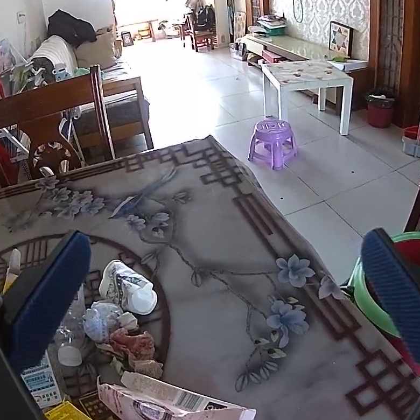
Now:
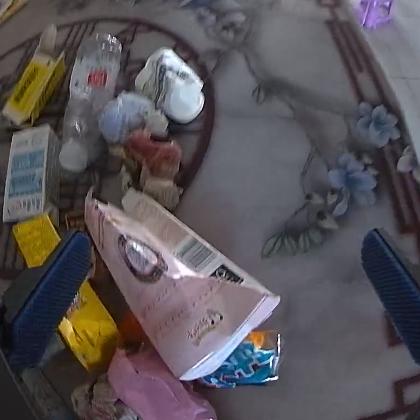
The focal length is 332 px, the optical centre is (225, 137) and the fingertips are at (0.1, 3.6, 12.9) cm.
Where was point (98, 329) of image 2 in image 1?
out of view
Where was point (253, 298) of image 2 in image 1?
[236, 413]
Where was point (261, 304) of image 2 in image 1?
[243, 415]
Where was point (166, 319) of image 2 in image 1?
out of view
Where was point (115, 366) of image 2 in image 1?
out of view
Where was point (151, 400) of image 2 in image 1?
out of view
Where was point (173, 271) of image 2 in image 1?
[178, 413]
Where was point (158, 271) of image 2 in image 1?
[168, 416]
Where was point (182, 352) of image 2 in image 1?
out of view
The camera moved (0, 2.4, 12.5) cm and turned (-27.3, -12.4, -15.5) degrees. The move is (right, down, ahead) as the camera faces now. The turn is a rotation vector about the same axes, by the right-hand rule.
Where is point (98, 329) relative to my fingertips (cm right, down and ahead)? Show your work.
Same point in image 1: out of view, so can't triangulate
Depth ≈ 21.3 cm
Right of the camera ≈ -9.9 cm
Down from the camera ≈ 15.0 cm
From the fingertips = (right, down, depth) - fingertips = (-9.9, 15.0, 21.3) - (0.1, 3.6, 12.9) = (-10.0, 11.4, 8.4) cm
Between the fingers? no
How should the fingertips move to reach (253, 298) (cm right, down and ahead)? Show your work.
Same point in image 1: (236, 413)
Lens distortion: too large to triangulate
Depth ≈ 18.2 cm
Right of the camera ≈ 1.7 cm
Down from the camera ≈ 9.6 cm
From the fingertips = (right, down, depth) - fingertips = (1.7, 9.6, 18.2) - (0.1, 3.6, 12.9) = (1.6, 6.0, 5.3) cm
Between the fingers? no
